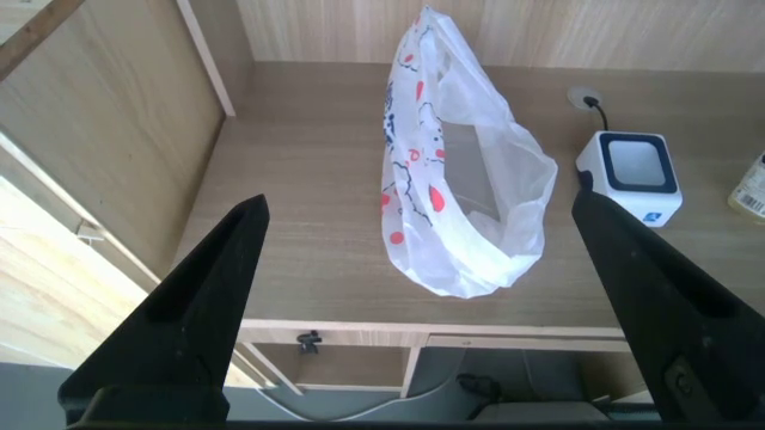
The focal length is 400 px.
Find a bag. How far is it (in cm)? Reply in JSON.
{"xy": [469, 171], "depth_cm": 56.3}
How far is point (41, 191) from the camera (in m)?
0.348
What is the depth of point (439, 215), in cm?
41.7
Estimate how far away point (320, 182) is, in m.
0.566
